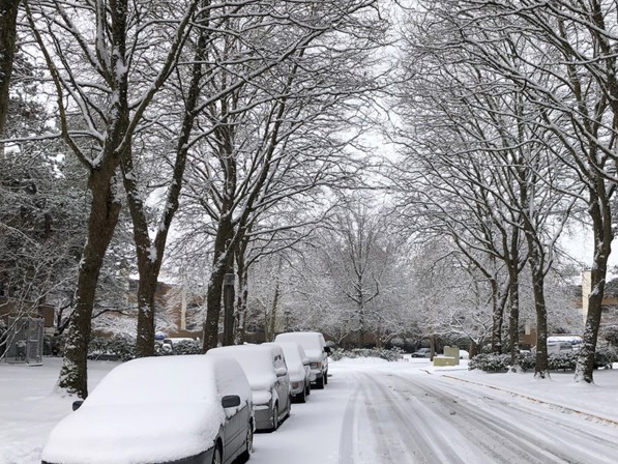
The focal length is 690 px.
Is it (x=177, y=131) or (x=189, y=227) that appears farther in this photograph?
(x=189, y=227)

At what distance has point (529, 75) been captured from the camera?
2216 centimetres

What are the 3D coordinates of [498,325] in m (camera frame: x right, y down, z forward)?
(10.72, 5.30, 38.46)

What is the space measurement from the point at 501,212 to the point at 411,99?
327 inches

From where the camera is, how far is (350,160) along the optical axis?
89.7ft

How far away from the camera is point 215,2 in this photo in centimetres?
1686

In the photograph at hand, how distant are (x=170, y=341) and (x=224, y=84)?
26.4 meters

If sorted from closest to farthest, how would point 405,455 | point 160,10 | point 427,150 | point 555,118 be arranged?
point 405,455 < point 160,10 < point 555,118 < point 427,150

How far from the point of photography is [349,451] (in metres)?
10.2

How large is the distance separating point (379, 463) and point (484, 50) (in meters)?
14.4

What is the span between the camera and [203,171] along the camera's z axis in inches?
1121

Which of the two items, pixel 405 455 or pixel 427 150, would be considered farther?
pixel 427 150

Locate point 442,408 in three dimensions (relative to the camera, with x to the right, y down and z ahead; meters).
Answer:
(3.27, 4.33, 16.65)

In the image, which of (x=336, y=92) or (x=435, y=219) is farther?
(x=435, y=219)

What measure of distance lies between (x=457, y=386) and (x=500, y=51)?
12.3 meters

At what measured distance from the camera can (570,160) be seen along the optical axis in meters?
27.8

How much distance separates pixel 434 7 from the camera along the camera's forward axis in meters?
19.2

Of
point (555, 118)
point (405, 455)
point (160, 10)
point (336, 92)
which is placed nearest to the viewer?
point (405, 455)

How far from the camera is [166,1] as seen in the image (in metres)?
17.1

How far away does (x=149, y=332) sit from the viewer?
57.9ft

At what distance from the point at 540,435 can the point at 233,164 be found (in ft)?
58.3

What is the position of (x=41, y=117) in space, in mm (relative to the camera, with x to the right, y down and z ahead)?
(-8342, -3561, 22586)

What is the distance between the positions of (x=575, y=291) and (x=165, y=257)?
36.9 meters
